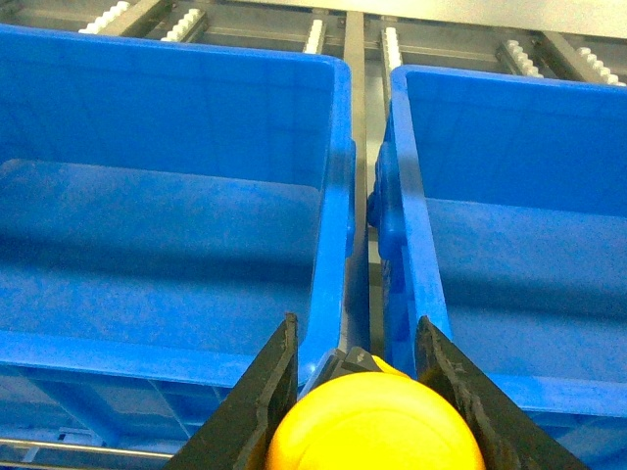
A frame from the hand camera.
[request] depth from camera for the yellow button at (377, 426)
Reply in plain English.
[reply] I'd estimate 2.6 in.
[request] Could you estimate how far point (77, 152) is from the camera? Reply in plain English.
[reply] 18.5 in, roughly.
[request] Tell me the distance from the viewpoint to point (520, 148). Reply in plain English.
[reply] Depth: 16.7 in.
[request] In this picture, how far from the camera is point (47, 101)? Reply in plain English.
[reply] Looks like 16.5 in.
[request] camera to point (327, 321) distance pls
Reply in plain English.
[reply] About 7.4 in from the camera.
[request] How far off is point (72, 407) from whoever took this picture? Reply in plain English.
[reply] Point (72, 407) sits about 8.7 in away.
